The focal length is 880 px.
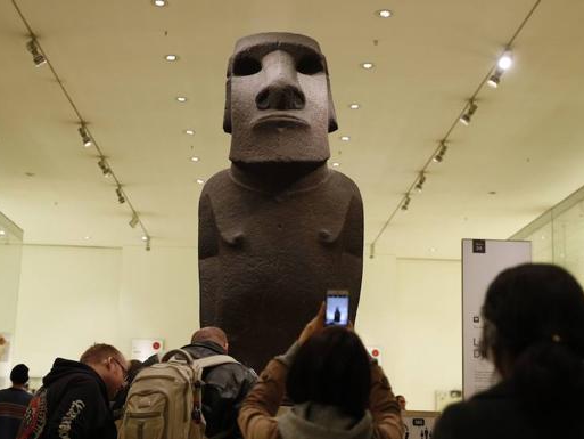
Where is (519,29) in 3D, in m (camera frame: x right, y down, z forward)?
(2.21, -1.85, 8.50)

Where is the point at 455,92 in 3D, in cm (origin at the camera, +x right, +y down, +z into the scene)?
(190, -147, 1017)

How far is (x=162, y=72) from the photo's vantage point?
9811 millimetres

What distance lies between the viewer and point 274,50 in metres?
5.23

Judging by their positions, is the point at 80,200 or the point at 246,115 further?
the point at 80,200

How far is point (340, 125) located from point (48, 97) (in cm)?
367

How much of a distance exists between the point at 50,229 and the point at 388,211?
23.4ft

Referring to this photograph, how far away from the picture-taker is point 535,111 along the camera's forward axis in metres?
10.6

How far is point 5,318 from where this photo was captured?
13.1 m

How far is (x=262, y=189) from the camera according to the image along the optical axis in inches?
203

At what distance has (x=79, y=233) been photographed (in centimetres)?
1838

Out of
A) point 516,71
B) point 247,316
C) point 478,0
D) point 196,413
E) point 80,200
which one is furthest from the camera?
point 80,200

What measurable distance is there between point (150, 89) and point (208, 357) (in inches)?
261

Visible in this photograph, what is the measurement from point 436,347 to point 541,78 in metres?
11.0

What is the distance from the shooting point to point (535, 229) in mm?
12522

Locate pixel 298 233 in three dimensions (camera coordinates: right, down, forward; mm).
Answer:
(39, 78, 5031)

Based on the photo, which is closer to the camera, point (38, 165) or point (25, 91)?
point (25, 91)

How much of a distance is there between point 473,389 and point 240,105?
2.23 metres

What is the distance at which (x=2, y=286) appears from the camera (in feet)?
42.5

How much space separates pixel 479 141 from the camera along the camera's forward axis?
38.9 feet

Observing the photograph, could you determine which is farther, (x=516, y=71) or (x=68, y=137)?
(x=68, y=137)

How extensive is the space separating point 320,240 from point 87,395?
1.71 m

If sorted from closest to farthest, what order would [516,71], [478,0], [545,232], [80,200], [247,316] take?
[247,316], [478,0], [516,71], [545,232], [80,200]
